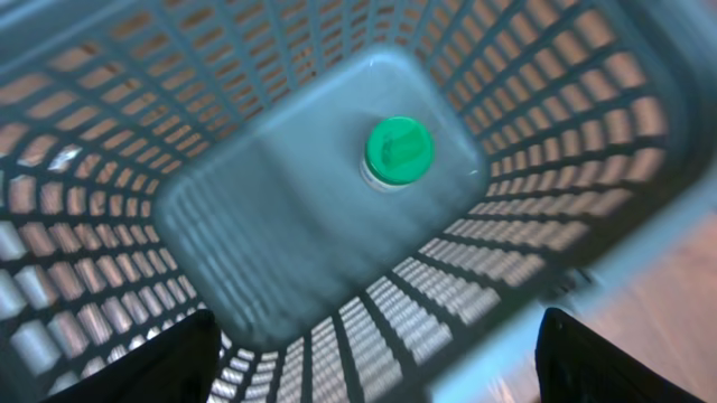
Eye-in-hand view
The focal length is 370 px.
Give the along-axis distance from the fingertip plane to the green lid. Answer in inches. Use a full sentence. Moving straight along its axis, the tool tip reaches the level of the green lid after 10.6 inches.
how far is the basket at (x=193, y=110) off the gripper centerline, left or right, in inches? Use a full sentence. Measured sideways from the fingers, the position of the basket is 6.0 inches to the left.
From where this photo was taken, how far away is the basket, in inches? Tell me briefly. The basket sits 13.1 inches from the camera.
Which direction and how far sideways to align the fingertips with the green lid, in inches? Use a full sentence. The off-center distance of the green lid from the gripper centerline is 1.5 inches to the right.
